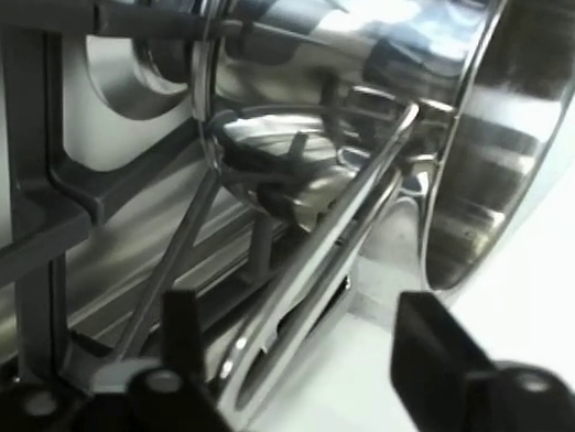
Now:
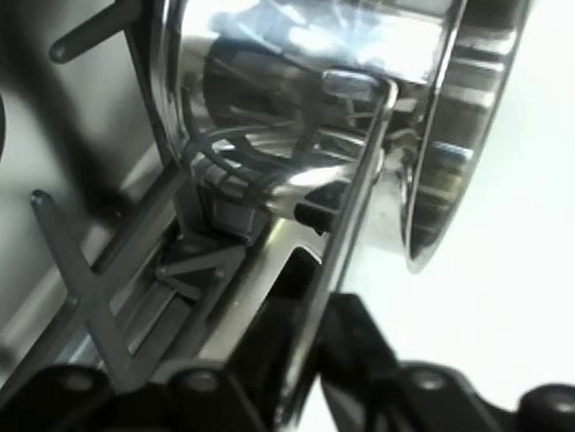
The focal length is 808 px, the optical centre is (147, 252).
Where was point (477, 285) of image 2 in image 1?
out of view
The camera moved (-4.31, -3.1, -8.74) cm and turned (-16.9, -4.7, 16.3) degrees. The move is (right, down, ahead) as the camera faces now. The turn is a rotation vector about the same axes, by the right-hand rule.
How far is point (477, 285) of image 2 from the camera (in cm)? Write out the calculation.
In image 1: out of view, so can't triangulate
Estimated depth ≈ 54.4 cm
